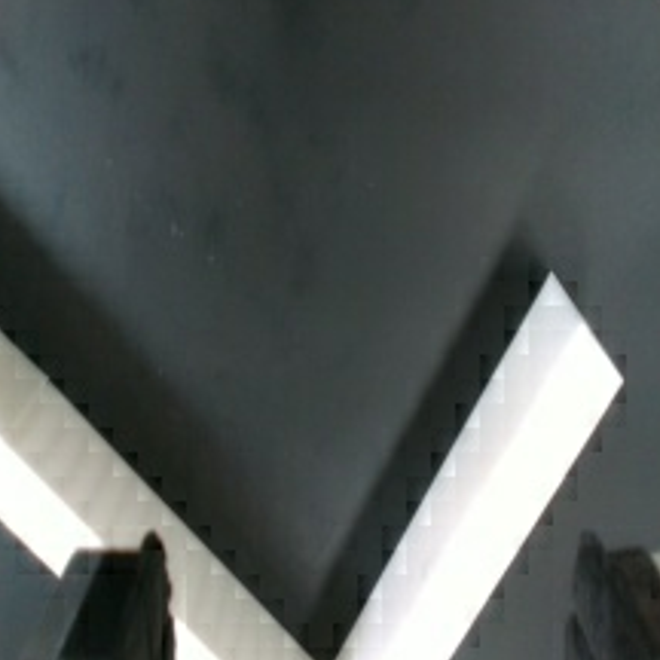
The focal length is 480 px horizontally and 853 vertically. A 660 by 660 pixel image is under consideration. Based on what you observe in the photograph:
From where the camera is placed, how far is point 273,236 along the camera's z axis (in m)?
0.191

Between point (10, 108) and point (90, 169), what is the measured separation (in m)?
0.032

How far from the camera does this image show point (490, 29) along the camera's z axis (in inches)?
6.73

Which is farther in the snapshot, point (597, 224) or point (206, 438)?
point (206, 438)

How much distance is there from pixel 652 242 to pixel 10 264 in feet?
0.836

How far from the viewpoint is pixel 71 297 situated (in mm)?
201

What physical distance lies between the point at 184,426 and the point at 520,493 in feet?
0.455

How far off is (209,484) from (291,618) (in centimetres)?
5.5

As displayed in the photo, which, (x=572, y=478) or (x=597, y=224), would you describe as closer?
(x=597, y=224)

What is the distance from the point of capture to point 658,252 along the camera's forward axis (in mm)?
185

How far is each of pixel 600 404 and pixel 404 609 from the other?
86mm

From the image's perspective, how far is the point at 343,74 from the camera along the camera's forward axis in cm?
17.6

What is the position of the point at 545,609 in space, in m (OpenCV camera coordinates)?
(0.101, 0.074, 0.226)

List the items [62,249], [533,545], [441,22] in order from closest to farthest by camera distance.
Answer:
[441,22] < [62,249] < [533,545]

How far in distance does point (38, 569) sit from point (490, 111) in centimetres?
23.3

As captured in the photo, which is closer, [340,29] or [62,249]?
[340,29]

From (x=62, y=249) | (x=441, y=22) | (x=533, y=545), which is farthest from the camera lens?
(x=533, y=545)

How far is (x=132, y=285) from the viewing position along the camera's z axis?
0.198m

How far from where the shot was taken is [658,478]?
207 mm

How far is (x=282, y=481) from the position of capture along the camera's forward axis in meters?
0.215

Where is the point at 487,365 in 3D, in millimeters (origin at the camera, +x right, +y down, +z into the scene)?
(65, 8, 199)

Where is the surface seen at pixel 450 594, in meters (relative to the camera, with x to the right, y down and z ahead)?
(0.048, 0.059, 0.193)

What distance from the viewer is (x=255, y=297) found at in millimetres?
197
